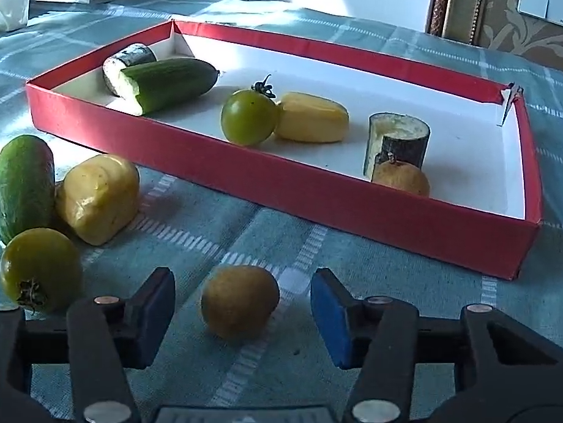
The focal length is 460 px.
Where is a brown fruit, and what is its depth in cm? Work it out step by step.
Location: (241, 298)
Opposite edges: (201, 303), (277, 303)
Apparent span = 277 − 201 = 76 px
Physical span ≈ 2.8 cm
Distance from the camera = focal length × physical span / apparent span = 460 × 2.8 / 76 = 16.9 cm
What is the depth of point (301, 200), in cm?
22.3
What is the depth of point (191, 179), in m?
0.251
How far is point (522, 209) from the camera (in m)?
0.212
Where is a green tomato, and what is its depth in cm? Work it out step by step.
Location: (248, 118)
Opposite edges: (222, 129), (276, 105)
Apparent span = √((276 − 222)² + (129 − 105)²) = 59 px
Physical span ≈ 3.5 cm
Distance from the camera = focal length × physical span / apparent span = 460 × 3.5 / 59 = 27.3 cm
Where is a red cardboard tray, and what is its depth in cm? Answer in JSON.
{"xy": [479, 218], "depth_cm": 18.3}
